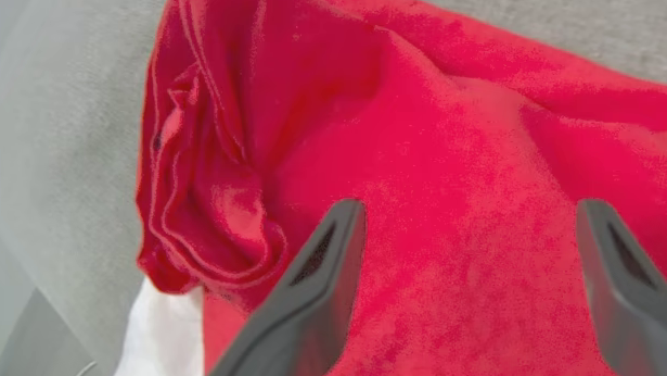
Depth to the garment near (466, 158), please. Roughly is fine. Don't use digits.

Six inches.

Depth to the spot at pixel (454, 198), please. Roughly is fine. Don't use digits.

Six inches.

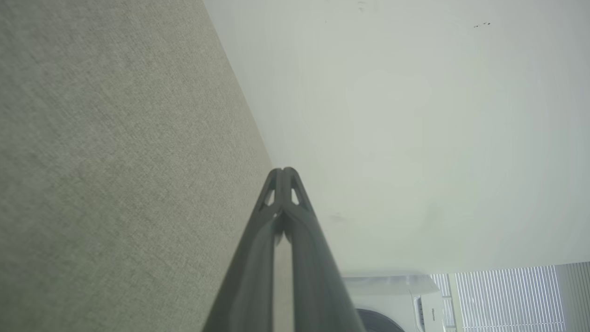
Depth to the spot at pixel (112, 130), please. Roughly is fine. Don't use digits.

Six inches.

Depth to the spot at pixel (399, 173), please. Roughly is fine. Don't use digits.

Thirty-one inches.

